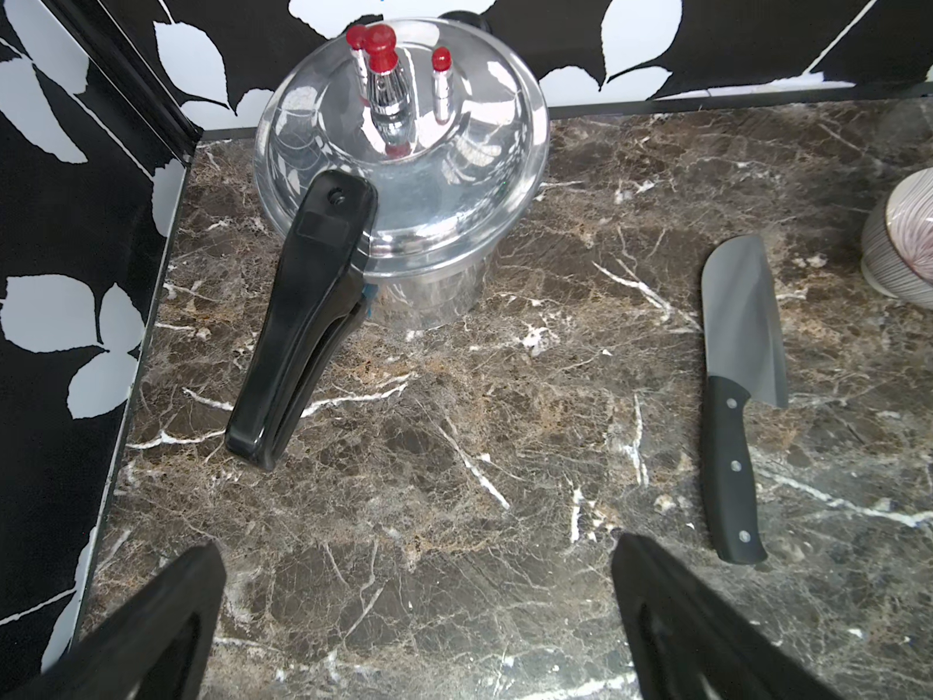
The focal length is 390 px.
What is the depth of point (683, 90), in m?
0.443
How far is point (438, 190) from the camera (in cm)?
23.7
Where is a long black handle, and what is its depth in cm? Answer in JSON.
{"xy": [725, 470], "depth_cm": 30.5}
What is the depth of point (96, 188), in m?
0.408
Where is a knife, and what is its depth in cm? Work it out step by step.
Pixel: (744, 351)
Opposite edges: (743, 563), (744, 235)
Size in pixels = sqrt((744 - 743)^2 + (563 - 235)^2) = 328 px
Real size ≈ 27.3 cm
Depth = focal length * real size / size in pixels = 390 * 27.3 / 328 = 32.5 cm
